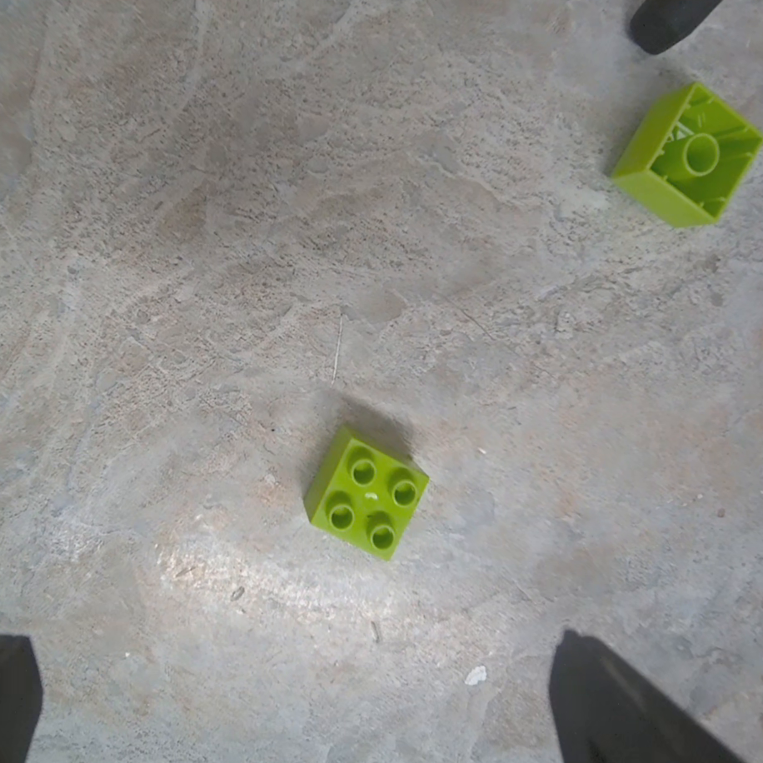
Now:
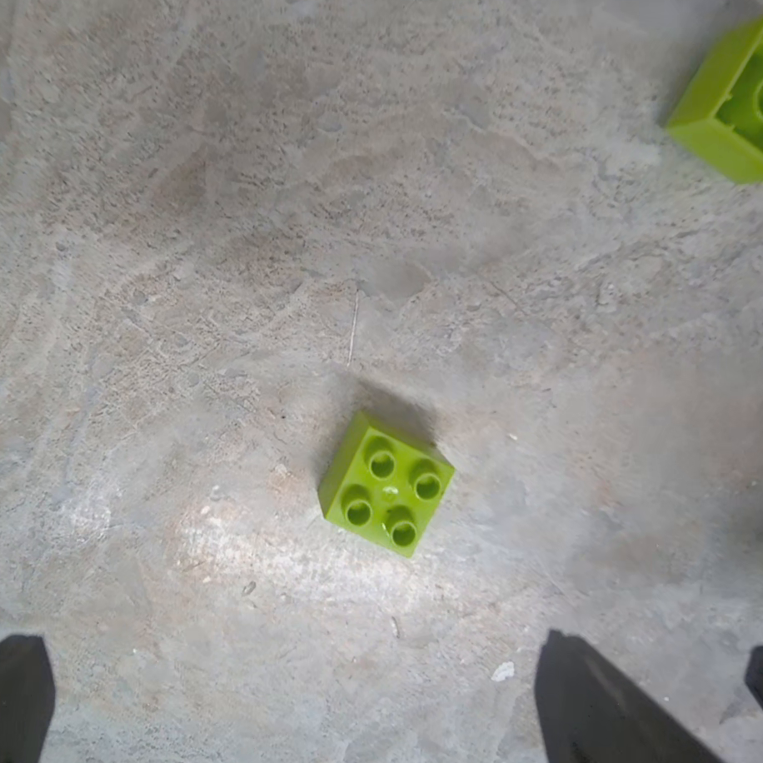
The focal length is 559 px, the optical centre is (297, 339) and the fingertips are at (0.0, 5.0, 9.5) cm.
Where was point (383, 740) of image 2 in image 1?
[363, 744]
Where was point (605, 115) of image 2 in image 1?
[558, 165]
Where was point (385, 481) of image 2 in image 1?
[365, 488]
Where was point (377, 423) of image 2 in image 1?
[359, 436]
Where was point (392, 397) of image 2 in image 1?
[373, 413]
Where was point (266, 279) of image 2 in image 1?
[259, 303]
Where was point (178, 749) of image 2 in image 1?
[166, 753]
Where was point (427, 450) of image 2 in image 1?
[404, 461]
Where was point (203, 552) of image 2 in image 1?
[195, 558]
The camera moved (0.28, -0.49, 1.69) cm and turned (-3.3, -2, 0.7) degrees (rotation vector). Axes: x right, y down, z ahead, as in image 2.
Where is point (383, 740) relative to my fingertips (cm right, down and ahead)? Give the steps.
Same point in image 1: (363, 744)
Lens distortion: small
Without the rotation = (363, 744) rotated by (3.3, 2, -0.7) degrees = (385, 698)
Parallax in y = 698 - 740 = -42 px
Pixels from centre = 698 - 339 = 359 px
Depth = (focal length · move down - pixels from centre · move ahead) / parallax = (559 · (-0.49) - 359 · 1.69) / (-42) = (-273.91 - 606.71) / (-42) = -880.62 / (-42) = 21.0 cm
Right of the camera ≈ 3.3 cm
Down from the camera ≈ 14.1 cm
From the fingertips = (right, down, depth) - fingertips = (3.3, 14.1, 21.0) - (0.0, 5.0, 9.5) = (3.3, 9.1, 11.5) cm
Between the fingers? no
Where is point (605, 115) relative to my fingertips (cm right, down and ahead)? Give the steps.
Same point in image 1: (558, 165)
Lens distortion: small
Without the rotation = (558, 165) rotated by (3.3, 2, -0.7) degrees = (585, 122)
Parallax in x = 585 - 605 = -20 px
Pixels from centre = 585 - 297 = 288 px
Depth = (focal length · move right - pixels from centre · move ahead) / parallax = (559 · 0.28 - 288 · 1.69) / (-20) = (156.52 - 486.72) / (-20) = -330.2 / (-20) = 16.5 cm
Right of the camera ≈ 9.1 cm
Down from the camera ≈ -6.2 cm
From the fingertips = (right, down, depth) - fingertips = (9.1, -6.2, 16.5) - (0.0, 5.0, 9.5) = (9.1, -11.2, 7.0) cm
Between the fingers? no
